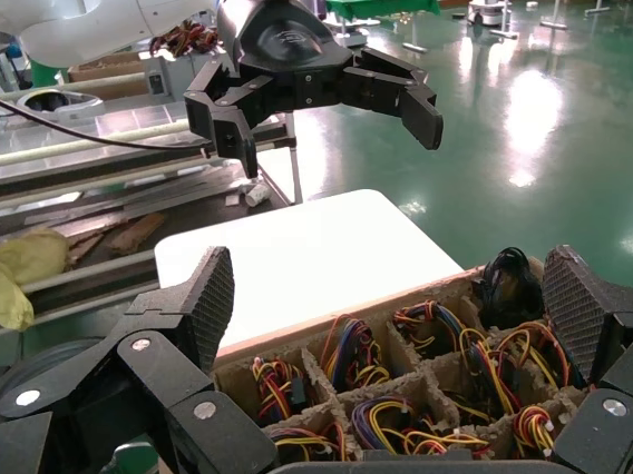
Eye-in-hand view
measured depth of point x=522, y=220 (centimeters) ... 237.7
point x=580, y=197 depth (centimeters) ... 250.0
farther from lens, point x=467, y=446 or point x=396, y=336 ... point x=396, y=336
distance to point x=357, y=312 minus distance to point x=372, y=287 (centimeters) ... -47.6
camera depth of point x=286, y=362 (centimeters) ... 47.2
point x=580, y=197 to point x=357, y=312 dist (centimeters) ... 244.5
